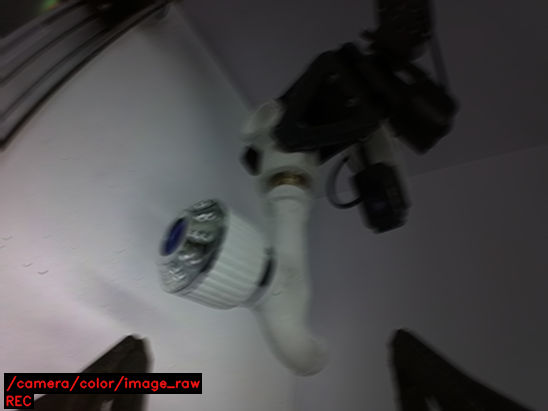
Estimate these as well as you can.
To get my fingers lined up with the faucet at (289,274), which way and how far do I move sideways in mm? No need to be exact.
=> right by 7 mm
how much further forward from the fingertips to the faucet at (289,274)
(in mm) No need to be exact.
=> 36 mm
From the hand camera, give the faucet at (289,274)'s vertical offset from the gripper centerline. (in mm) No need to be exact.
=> up by 7 mm
